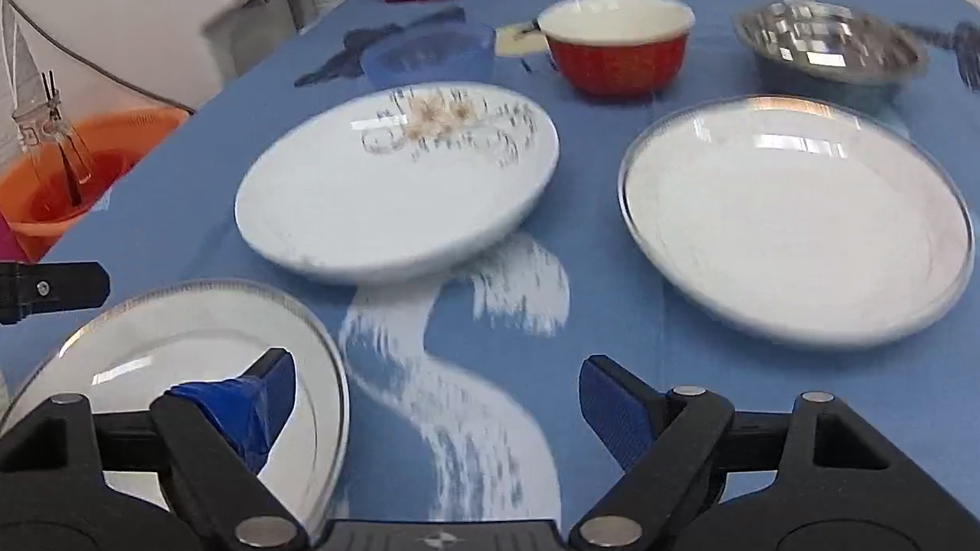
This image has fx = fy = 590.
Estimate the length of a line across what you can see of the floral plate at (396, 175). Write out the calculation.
Physical span: about 17.7 cm
Edge pixels: (236, 225), (559, 144)
Span in pixels = sqrt((559 - 236)^2 + (225 - 144)^2) = 333 px
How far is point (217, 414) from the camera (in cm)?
9.1
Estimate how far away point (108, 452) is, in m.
0.076
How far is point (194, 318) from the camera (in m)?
0.255
